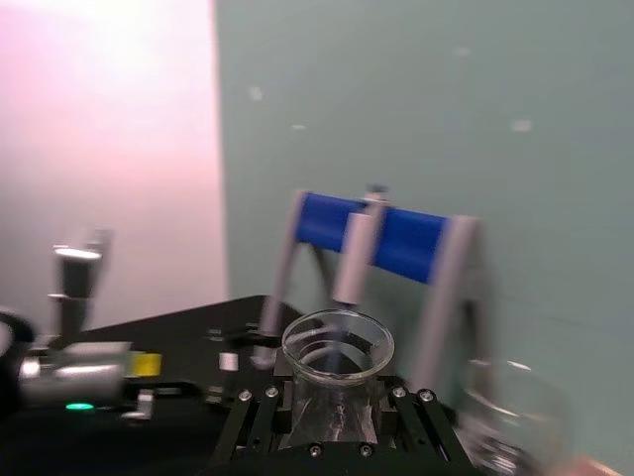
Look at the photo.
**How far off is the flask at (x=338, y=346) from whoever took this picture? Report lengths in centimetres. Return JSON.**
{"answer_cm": 16.4}

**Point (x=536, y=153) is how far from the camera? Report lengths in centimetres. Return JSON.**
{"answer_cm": 38.5}

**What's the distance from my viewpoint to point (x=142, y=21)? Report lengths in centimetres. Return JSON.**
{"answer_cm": 90.9}

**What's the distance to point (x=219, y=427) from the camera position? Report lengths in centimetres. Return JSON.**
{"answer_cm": 46.4}

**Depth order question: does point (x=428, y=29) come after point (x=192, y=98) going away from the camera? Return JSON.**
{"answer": false}

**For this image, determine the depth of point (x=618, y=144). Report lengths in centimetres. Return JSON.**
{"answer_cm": 32.8}

